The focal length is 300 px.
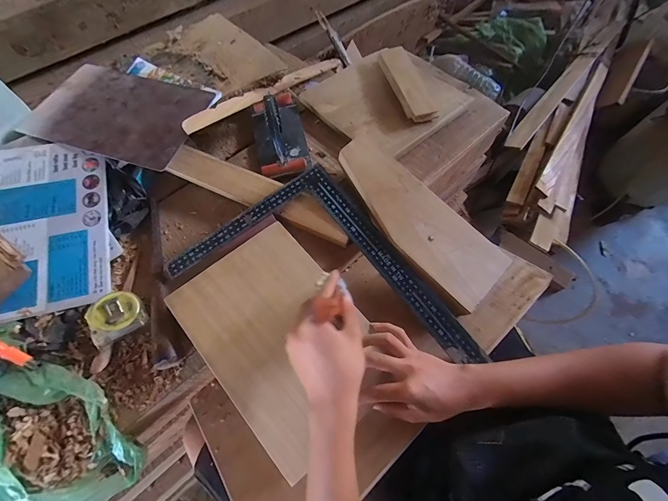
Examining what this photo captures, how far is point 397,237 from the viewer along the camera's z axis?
0.457 meters

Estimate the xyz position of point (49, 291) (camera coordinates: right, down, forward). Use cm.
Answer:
(-42.3, 6.1, 43.9)

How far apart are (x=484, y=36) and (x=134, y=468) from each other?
1.918 meters

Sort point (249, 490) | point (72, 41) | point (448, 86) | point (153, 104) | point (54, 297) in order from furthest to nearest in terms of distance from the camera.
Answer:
1. point (72, 41)
2. point (448, 86)
3. point (153, 104)
4. point (54, 297)
5. point (249, 490)

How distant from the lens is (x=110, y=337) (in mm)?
398

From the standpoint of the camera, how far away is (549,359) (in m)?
0.377

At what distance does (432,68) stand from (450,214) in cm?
41.0

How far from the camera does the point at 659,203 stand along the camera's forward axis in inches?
45.42

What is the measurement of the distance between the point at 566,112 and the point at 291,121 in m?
1.092

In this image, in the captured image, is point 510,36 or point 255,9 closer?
point 255,9

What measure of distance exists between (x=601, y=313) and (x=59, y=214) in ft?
4.937

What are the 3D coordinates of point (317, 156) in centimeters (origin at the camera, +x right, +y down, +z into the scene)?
(-3.2, -18.3, 57.6)

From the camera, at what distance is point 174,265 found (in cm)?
44.8

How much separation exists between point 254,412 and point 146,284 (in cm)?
26.4

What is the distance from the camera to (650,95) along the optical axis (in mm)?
1156

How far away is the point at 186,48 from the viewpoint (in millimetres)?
671

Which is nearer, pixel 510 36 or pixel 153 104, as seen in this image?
pixel 153 104

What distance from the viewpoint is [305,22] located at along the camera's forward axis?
1.051 metres

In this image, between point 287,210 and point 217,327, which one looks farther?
point 287,210

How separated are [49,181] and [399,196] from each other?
1.921ft

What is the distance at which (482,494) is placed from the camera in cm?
32.1

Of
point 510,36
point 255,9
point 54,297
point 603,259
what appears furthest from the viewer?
point 510,36

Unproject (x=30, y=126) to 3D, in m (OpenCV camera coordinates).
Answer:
(-0.553, -0.225, 0.539)
